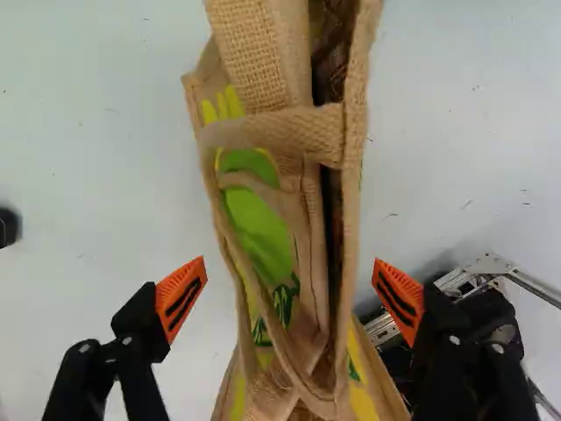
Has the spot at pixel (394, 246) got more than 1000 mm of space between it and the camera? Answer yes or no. No
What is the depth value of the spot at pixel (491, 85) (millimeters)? 364 mm
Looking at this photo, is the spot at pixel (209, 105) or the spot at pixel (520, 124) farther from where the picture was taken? The spot at pixel (520, 124)
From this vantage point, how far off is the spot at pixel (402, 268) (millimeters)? 471 mm
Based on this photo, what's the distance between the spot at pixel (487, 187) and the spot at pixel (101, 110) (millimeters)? 717 mm
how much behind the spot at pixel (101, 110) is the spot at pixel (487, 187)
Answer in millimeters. 110 mm
